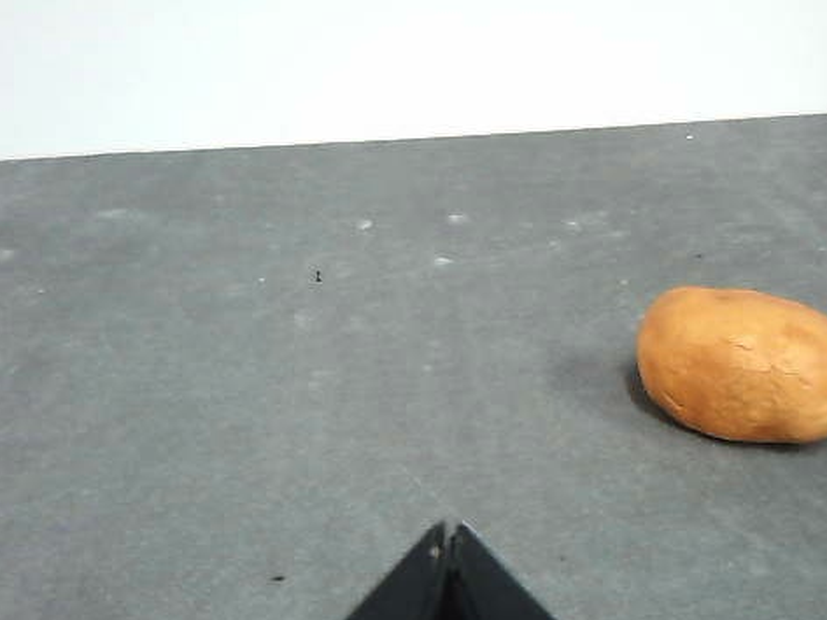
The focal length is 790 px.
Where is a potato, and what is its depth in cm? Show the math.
Position in the image: (752, 365)
Endpoints: (748, 442), (761, 292)
Span in pixels = sqrt((761 - 748)^2 + (442 - 292)^2) = 151 px
Real span: about 6.2 cm
Depth = focal length * real span / span in pixels = 790 * 6.2 / 151 = 32.4 cm
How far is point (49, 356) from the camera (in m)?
0.406
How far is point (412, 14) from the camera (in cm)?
64.8
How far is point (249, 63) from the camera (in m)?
0.655
